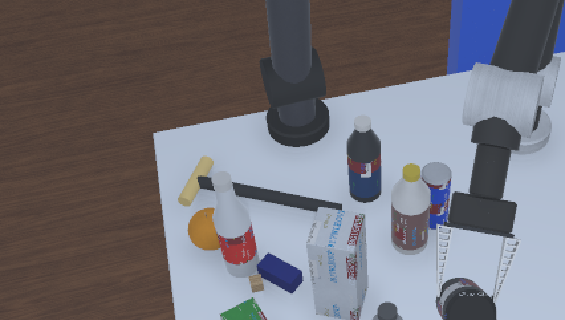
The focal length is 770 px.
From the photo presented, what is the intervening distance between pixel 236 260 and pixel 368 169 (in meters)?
0.285

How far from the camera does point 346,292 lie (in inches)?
48.17

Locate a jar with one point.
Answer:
(467, 310)

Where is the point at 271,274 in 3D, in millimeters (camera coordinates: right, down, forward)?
(-19, 197, 1332)

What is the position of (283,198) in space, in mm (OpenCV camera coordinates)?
(2, 73, 1456)

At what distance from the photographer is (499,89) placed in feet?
3.578

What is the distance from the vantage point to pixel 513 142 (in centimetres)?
110.3

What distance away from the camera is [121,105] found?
291.0 centimetres

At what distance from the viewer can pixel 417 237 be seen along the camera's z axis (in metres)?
1.325

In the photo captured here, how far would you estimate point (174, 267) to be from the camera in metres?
1.403

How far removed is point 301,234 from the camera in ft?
4.666

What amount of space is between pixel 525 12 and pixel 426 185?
1.065 ft

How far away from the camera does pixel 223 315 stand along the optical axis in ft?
4.062
